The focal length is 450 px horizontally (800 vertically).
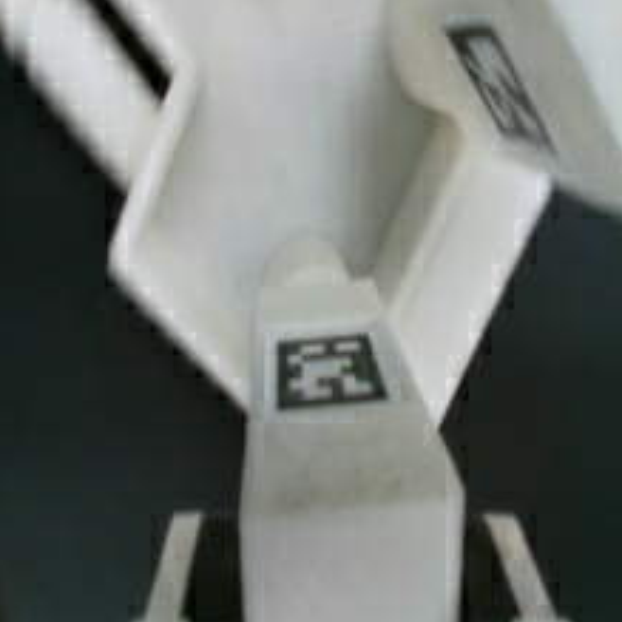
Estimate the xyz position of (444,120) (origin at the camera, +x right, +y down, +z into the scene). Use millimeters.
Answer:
(42, -34, 140)

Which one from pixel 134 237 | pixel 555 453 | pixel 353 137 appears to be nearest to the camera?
pixel 134 237

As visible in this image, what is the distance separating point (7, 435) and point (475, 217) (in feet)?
0.503

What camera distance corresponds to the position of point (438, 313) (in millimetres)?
129

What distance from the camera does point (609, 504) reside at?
17.6 cm

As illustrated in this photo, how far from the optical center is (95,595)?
0.161 m

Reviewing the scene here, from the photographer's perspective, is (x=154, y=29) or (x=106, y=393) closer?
(x=154, y=29)

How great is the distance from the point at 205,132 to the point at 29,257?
59 millimetres

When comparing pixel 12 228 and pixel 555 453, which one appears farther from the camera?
pixel 555 453

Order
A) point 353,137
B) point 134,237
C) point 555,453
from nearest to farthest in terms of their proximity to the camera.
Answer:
point 134,237 → point 353,137 → point 555,453

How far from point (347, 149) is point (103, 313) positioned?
0.277 ft

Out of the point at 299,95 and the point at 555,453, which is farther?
the point at 555,453

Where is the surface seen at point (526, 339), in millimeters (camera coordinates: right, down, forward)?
(78, 6, 162)

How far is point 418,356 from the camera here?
13.1cm

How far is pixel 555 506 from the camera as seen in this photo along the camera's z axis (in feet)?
0.570

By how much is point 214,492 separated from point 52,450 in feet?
0.177

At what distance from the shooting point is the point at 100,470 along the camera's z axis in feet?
0.506

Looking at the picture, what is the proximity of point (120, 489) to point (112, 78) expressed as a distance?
7.9cm

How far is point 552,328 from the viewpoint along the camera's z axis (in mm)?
162

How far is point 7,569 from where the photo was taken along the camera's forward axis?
0.514 ft

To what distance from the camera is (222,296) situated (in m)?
0.148

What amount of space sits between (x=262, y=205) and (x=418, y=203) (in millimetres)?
49

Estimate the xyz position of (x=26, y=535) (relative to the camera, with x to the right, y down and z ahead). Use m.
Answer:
(-0.098, 0.043, 0.155)
